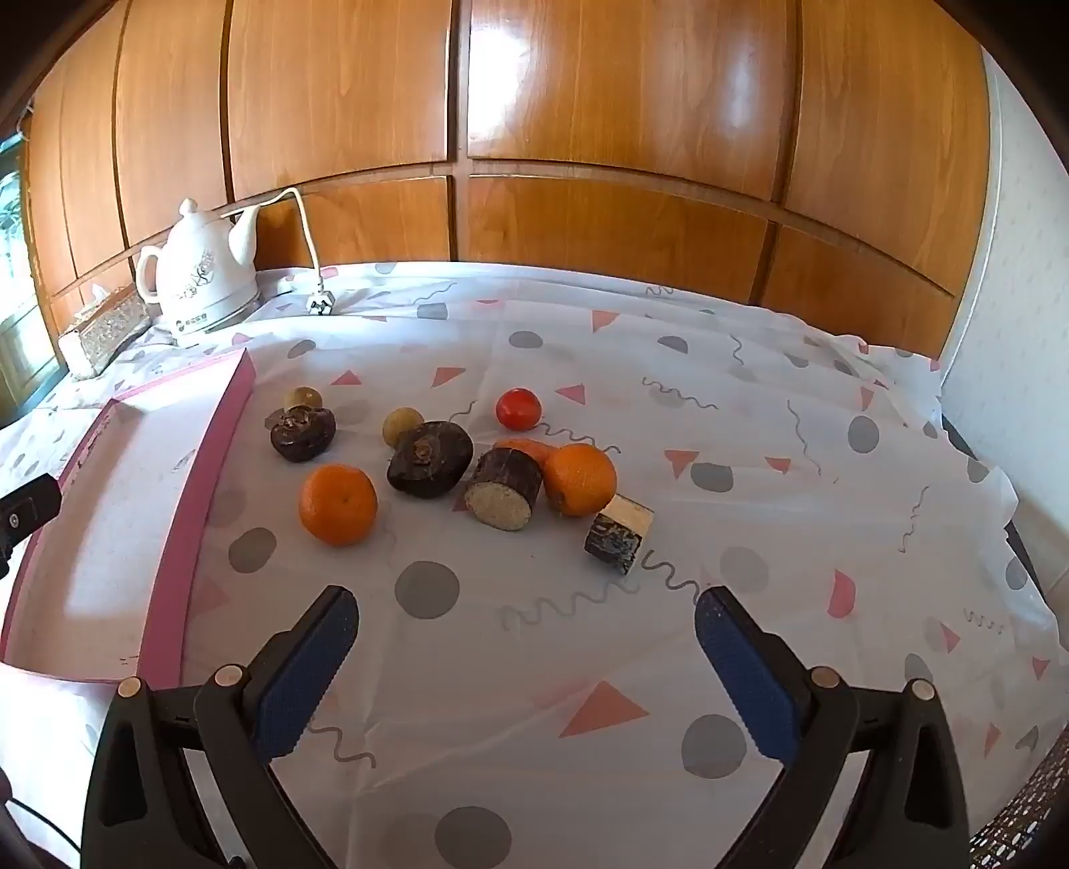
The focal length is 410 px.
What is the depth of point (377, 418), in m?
0.275
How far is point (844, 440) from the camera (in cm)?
25.9
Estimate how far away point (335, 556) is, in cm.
19.0
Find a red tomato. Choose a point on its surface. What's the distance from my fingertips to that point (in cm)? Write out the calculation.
Where the fingertips would meet: at (528, 579), depth ~ 12.9 cm
Red tomato: at (518, 408), depth ~ 26.5 cm
Ahead = object depth - fingertip depth = 26.5 - 12.9 = 13.6 cm
Right of the fingertips ~ -0.6 cm
Down from the fingertips ~ -7.4 cm
Total distance = sqrt(ahead**2 + right**2 + down**2) = sqrt(13.6**2 + (-0.6)**2 + (-7.4)**2) = 15.5 cm
